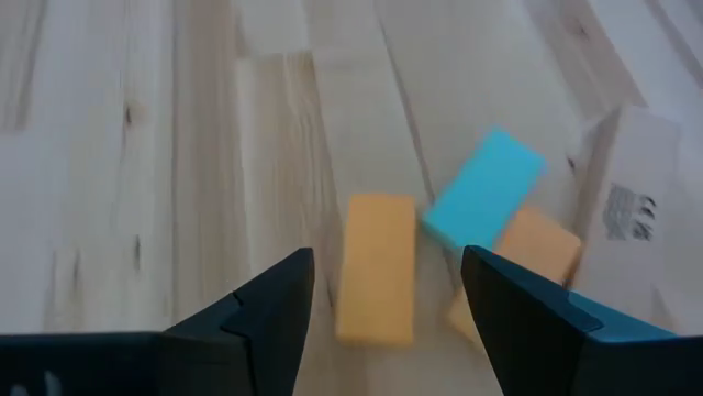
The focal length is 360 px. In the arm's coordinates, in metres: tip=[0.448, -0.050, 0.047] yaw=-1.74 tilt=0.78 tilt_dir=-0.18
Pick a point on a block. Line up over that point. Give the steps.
Block: pixel (377, 285)
Spot straight below the gripper: (380, 288)
Error right in the picture: about -0.001 m
Error up in the picture: about 0.001 m
Picture right, in the arm's axes = (cos(yaw), sin(yaw)) = (cos(-1.74), sin(-1.74)) = (-0.168, -0.986)
Picture up, in the arm's axes = (-sin(yaw), cos(yaw)) = (0.986, -0.168)
Move = error right * picture right + error up * picture up = -0.001 * (-0.168, -0.986) + 0.001 * (0.986, -0.168) = (0.001, 0.001) m
Goal = tip + move = (0.448, -0.050) + (0.001, 0.001) = (0.449, -0.049) m
Distance to move = sqrt(0.001^2 + 0.001^2) = 0.001 m
Lined up before the move (within 0.02 m)? 0.001 < 0.02, so yes
